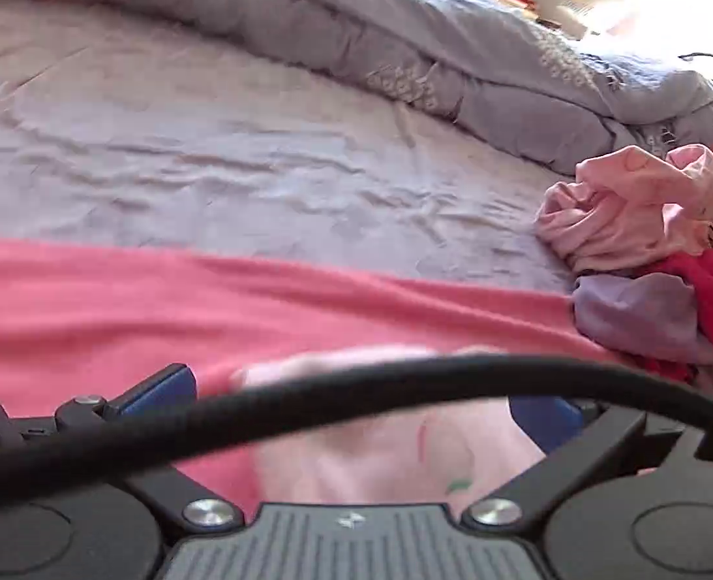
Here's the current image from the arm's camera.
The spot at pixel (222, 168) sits 418 mm from the camera.
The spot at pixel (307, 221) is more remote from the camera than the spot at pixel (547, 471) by 340 mm.
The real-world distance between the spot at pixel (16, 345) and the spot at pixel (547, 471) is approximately 245 mm.
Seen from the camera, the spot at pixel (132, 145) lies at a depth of 386 mm.
